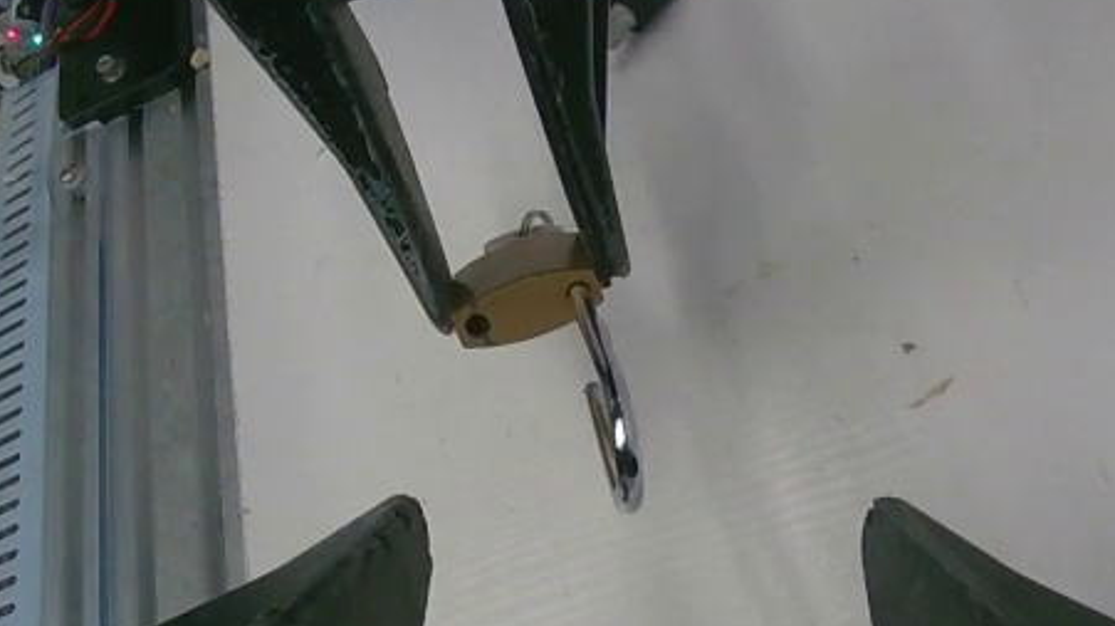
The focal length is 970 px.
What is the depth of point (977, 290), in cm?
28.8
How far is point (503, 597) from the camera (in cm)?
29.7
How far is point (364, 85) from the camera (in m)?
0.169
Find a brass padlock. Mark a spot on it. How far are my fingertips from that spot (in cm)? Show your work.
Where the fingertips would meet: pixel (647, 519), depth ~ 14.9 cm
Brass padlock: pixel (512, 293), depth ~ 18.8 cm
Forward = object depth - fingertip depth = 18.8 - 14.9 = 3.9 cm
Right of the fingertips ~ -2.7 cm
Down from the fingertips ~ -3.9 cm
Total distance = sqrt(forward**2 + right**2 + down**2) = sqrt(3.9**2 + (-2.7)**2 + (-3.9)**2) = 6.1 cm
